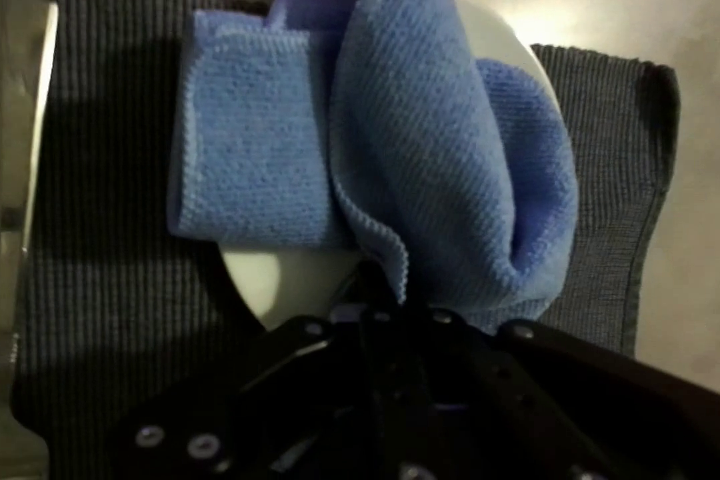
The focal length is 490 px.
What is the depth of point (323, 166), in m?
0.147
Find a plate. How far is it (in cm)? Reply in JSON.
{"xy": [289, 279], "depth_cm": 16.6}
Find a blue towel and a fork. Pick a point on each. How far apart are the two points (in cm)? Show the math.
Blue towel: at (369, 141), depth ≈ 14.0 cm
Fork: at (4, 451), depth ≈ 15.4 cm
Difference across the image ≈ 14.7 cm
Depth difference = 15.4 - 14.0 = 1.4 cm
Straight-line distance = √(difference across the image² + depth difference²) = √(14.7² + 1.4²) = 14.8 cm
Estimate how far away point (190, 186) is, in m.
0.136
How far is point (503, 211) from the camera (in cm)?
13.3
